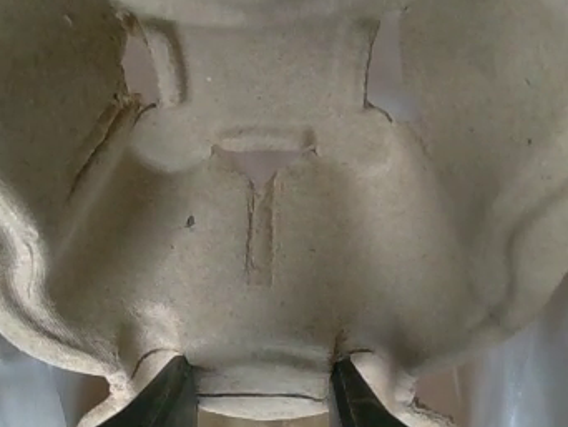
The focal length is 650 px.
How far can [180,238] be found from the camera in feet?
0.463

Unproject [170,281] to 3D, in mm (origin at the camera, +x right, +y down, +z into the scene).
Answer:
(-25, 15, 142)

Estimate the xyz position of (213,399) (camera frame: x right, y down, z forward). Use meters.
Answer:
(-0.016, 0.042, 0.142)

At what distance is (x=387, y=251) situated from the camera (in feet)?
0.462

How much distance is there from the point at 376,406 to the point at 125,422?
4.0 cm

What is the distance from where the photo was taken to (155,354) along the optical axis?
0.469 ft

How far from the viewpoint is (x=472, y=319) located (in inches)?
5.30

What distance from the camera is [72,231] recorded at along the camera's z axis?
0.130 m

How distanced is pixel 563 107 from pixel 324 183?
5.2 cm

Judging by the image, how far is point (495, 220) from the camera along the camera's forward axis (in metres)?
0.120

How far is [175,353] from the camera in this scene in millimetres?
142

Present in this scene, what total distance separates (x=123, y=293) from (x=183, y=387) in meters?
0.030

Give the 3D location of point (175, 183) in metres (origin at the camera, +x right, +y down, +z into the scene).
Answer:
(-0.023, -0.006, 0.140)

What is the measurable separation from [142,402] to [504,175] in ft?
0.244

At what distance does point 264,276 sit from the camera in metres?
0.142

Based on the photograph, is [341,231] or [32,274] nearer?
[32,274]

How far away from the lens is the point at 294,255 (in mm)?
142

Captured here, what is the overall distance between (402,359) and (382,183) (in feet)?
0.127

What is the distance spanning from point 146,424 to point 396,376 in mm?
63
